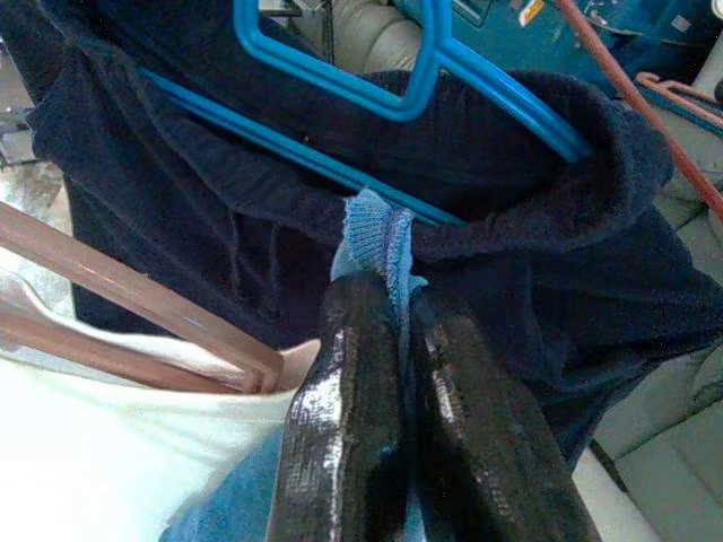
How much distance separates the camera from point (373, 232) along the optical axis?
0.331ft

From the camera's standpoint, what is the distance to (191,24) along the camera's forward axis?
0.647 ft

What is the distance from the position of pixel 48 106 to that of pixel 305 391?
9.67 inches

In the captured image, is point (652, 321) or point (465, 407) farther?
point (652, 321)

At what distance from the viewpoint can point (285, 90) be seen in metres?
0.195

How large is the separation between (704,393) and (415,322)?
0.823 metres

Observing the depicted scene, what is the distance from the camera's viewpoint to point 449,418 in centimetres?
6.1

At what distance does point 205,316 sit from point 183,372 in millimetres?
23

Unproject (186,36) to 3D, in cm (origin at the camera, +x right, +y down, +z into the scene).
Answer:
(-7.7, -10.2, 19.9)

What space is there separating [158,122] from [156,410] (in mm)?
120

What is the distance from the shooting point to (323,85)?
18.3 centimetres

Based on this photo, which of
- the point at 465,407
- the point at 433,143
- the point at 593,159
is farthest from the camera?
the point at 433,143

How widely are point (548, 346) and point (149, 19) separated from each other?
22.1 centimetres

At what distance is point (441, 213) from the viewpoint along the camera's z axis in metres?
0.186

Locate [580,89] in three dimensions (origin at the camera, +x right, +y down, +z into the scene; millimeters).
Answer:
(66, -55, 139)

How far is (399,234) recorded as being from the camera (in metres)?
0.096

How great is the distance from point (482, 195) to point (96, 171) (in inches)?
7.84

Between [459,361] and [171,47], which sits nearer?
[459,361]

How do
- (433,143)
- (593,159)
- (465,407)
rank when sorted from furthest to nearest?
1. (433,143)
2. (593,159)
3. (465,407)

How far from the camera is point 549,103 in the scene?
14.7 cm

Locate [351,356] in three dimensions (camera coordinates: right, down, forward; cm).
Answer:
(-0.2, 1.3, 6.8)

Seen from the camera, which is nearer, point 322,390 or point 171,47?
point 322,390

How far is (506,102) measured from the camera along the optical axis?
14.5cm
